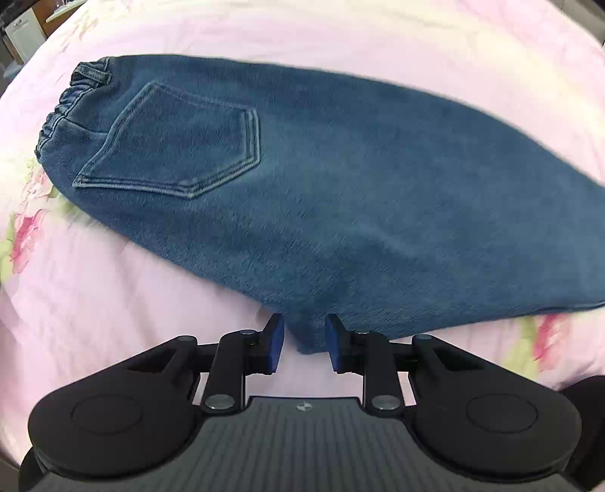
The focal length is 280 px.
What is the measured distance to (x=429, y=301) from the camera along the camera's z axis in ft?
0.621

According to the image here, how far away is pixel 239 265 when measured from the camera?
18.5cm

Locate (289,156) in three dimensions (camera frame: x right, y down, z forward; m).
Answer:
(-0.013, -0.076, 0.211)

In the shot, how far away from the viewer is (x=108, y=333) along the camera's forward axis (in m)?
0.162

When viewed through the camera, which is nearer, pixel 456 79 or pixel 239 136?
pixel 239 136

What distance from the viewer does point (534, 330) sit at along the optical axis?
188 millimetres

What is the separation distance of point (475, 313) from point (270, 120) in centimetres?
23.4

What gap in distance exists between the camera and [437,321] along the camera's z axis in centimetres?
18.6

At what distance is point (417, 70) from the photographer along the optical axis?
26.4 cm

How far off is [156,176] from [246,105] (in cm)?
10.3

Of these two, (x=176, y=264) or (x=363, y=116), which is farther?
(x=363, y=116)

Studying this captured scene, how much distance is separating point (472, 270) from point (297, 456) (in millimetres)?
208

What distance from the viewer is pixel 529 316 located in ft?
0.633

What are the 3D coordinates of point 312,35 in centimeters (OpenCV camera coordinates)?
(0.8, -27.0, 27.4)

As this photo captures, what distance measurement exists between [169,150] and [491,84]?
16.32 inches

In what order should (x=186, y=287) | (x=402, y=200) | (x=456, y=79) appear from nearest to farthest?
(x=186, y=287)
(x=402, y=200)
(x=456, y=79)

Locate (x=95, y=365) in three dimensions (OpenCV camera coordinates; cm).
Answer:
(-15.8, 8.5, 15.4)

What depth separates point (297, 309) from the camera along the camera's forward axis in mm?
179

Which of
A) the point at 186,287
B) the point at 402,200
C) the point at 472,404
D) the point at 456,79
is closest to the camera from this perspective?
the point at 472,404

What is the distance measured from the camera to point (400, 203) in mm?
213

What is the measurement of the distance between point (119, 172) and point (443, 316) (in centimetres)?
28.4

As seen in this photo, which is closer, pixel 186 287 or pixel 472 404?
pixel 472 404

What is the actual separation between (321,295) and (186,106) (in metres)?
0.204
